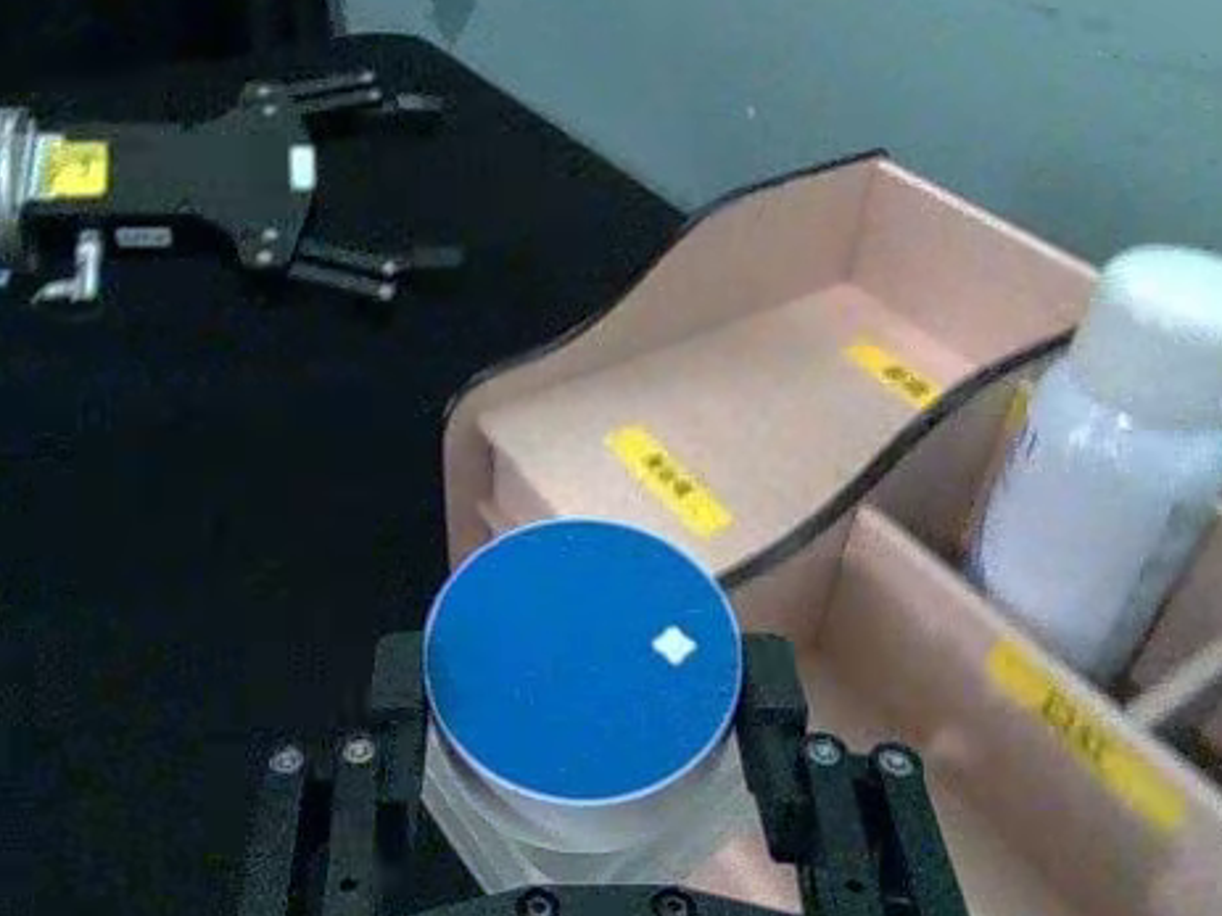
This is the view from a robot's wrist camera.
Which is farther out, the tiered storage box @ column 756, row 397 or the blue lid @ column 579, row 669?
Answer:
tiered storage box
